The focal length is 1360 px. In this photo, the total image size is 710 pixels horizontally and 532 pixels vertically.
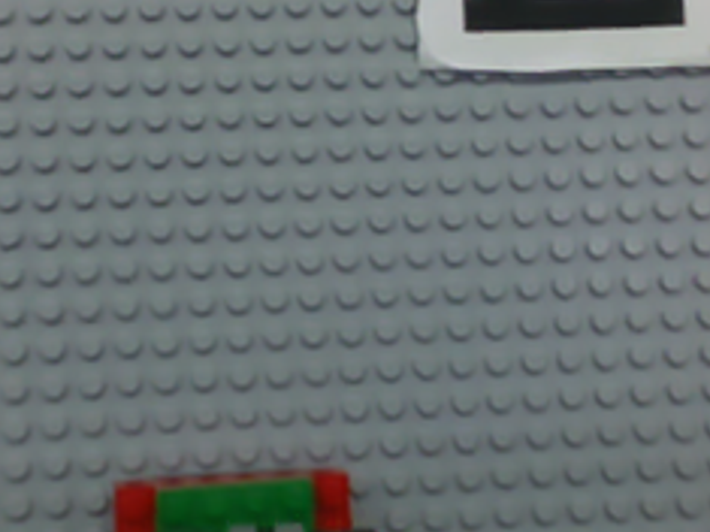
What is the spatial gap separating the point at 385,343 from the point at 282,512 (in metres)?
0.044

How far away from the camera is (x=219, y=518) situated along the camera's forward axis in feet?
0.898

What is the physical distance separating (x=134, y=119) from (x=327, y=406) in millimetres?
74

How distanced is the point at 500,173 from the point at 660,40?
47 millimetres

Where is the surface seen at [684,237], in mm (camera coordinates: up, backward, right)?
(7, -308, 73)

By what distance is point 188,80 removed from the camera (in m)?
0.289

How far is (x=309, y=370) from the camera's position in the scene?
0.293 m

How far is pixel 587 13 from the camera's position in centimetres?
30.3

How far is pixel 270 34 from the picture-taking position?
0.293 m

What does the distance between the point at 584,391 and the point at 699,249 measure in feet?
0.133

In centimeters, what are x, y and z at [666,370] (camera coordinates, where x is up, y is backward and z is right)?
(-2.3, -30.7, 6.8)

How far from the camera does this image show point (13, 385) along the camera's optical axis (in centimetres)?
28.3

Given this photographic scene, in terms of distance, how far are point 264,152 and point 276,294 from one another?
3.1 cm

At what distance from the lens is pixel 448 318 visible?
29.9 centimetres

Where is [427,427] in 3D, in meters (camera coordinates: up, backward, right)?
(-0.035, -0.298, 0.016)

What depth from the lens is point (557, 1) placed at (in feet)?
0.992

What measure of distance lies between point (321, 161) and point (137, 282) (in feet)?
0.156

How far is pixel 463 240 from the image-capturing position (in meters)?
0.301
